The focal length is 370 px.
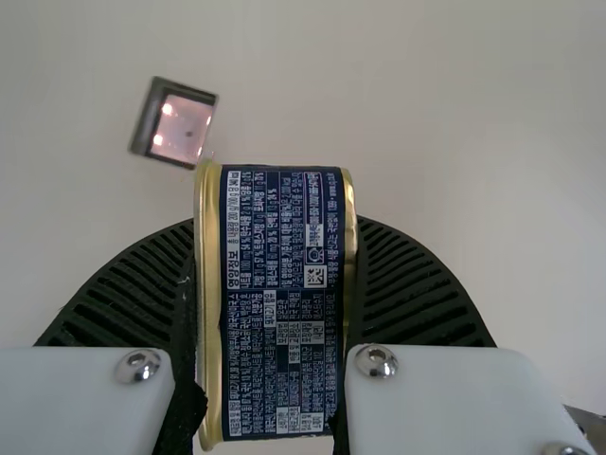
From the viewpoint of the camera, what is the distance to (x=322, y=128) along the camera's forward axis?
287 millimetres

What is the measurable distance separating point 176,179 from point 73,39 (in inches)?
5.22

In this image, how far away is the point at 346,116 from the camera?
0.950 ft

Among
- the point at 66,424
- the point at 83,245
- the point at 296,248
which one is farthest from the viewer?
the point at 83,245

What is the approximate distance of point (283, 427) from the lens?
0.366ft

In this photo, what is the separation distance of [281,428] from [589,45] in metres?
0.390

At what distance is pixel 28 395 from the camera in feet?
0.197

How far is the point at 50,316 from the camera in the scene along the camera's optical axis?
26.2cm

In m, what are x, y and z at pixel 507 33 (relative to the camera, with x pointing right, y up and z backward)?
(0.172, 0.158, -0.308)

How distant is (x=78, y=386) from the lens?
0.062 m

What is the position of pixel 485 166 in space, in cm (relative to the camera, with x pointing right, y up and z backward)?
(14.8, 4.5, -29.9)

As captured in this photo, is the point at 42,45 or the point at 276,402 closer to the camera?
the point at 276,402

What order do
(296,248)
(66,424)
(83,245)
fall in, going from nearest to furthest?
1. (66,424)
2. (296,248)
3. (83,245)

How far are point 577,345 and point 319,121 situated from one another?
10.88 inches

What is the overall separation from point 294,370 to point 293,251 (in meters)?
0.036

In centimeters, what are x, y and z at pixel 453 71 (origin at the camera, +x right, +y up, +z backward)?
(12.3, 12.3, -30.1)

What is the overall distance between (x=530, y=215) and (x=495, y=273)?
5.7 centimetres

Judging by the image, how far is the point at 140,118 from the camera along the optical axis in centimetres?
27.6

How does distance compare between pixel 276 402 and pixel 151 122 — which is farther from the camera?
pixel 151 122

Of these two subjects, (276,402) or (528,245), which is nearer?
(276,402)

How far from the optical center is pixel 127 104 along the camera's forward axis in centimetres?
27.6

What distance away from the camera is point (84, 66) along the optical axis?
0.275 metres

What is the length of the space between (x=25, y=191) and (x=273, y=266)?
0.251 meters
